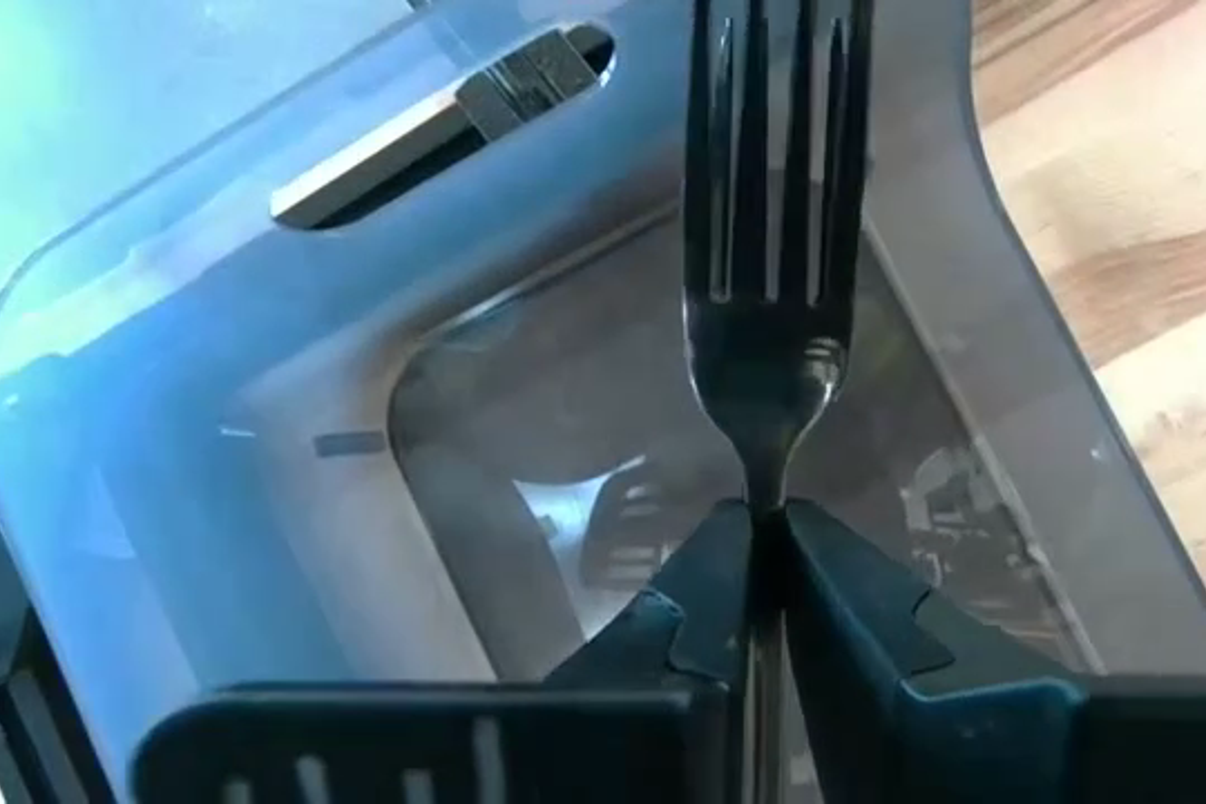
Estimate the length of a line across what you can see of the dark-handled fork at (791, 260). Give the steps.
Physical span ≈ 2.5 cm
Opposite edges: (686, 255), (853, 264)
Span in pixels = √((853 − 686)² + (264 − 255)²) = 167 px
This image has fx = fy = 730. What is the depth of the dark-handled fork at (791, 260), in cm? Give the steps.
Distance = focal length × physical span / span in pixels = 730 × 2.5 / 167 = 10.9 cm
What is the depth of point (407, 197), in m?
0.155
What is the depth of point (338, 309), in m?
0.171
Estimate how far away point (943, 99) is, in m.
0.161
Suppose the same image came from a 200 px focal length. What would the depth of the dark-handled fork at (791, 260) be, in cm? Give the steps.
Distance = focal length × physical span / span in pixels = 200 × 2.5 / 167 = 3.0 cm
